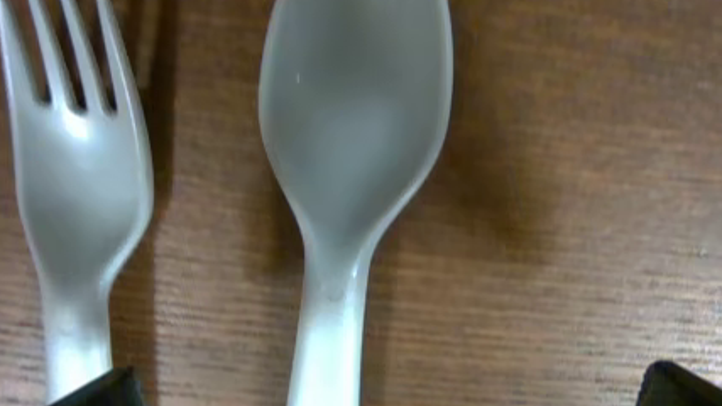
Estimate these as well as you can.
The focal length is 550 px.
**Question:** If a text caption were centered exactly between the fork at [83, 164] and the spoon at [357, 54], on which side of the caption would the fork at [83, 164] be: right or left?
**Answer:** left

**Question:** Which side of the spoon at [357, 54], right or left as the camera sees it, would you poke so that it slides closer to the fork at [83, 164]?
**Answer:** right

